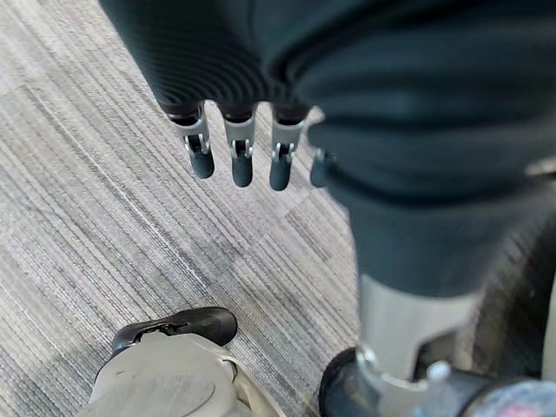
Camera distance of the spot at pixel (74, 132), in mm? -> Approximately 419mm
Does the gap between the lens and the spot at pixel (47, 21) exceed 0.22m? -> Yes
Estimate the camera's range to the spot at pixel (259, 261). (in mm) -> Approximately 458mm
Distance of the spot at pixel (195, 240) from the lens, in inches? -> Approximately 17.3in
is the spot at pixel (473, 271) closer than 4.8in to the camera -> Yes
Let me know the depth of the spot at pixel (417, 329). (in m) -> Approximately 0.088m
